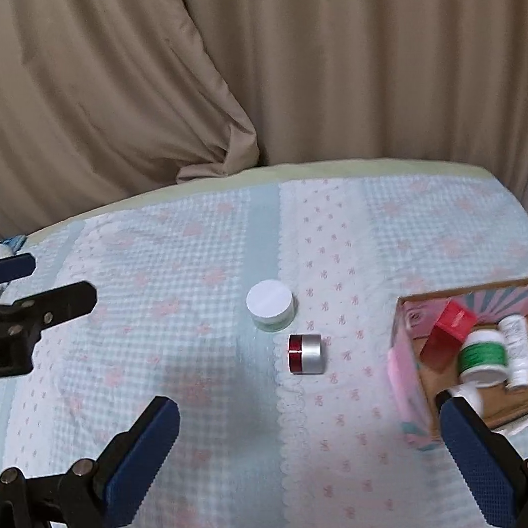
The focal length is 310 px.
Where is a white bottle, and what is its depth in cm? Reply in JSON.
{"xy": [517, 350], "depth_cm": 34.9}
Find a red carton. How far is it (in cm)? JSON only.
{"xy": [450, 329], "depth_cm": 31.7}
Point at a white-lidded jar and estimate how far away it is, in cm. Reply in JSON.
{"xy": [270, 306], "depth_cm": 43.8}
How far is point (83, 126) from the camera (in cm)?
57.3
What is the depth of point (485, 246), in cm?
51.4
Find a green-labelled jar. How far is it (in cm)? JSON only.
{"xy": [483, 356], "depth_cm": 33.2}
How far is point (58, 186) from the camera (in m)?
0.686
